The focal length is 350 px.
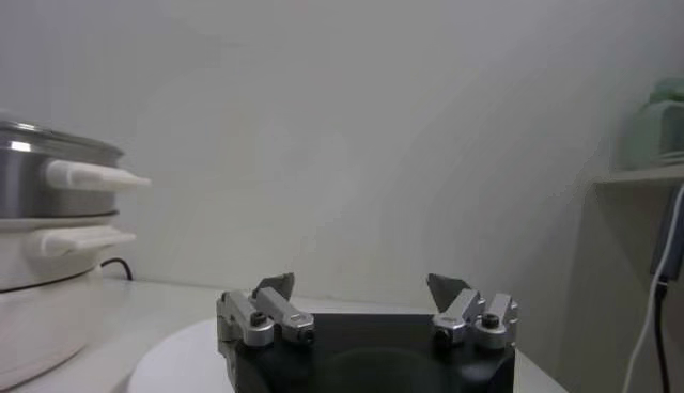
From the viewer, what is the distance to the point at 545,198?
725mm

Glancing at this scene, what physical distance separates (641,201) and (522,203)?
10.66 inches

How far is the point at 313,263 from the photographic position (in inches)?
27.32

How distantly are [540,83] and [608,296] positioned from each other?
1.565 ft

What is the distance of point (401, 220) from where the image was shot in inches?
27.67

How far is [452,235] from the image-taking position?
2.338 feet

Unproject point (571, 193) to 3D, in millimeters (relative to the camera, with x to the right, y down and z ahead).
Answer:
(473, -9, 730)

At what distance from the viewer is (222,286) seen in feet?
2.244

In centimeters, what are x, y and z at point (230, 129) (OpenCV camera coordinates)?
(-22.1, -13.1, 66.8)

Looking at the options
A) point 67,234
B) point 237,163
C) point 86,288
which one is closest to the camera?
point 67,234

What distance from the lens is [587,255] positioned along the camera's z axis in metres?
0.739

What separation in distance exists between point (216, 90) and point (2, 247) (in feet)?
1.513

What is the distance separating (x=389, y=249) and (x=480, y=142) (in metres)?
0.284

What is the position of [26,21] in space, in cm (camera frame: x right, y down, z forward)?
(-60.5, -33.3, 66.0)

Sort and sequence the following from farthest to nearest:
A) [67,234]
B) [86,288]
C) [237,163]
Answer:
[237,163]
[86,288]
[67,234]

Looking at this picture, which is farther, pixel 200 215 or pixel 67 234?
pixel 200 215

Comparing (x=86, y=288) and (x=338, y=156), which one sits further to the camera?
(x=338, y=156)

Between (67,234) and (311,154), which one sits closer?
(67,234)

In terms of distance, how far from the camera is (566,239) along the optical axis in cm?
73.4

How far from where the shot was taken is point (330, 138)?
2.243 feet

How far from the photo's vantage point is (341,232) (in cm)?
69.5

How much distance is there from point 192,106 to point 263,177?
190 mm

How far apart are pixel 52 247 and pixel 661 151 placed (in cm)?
94.4
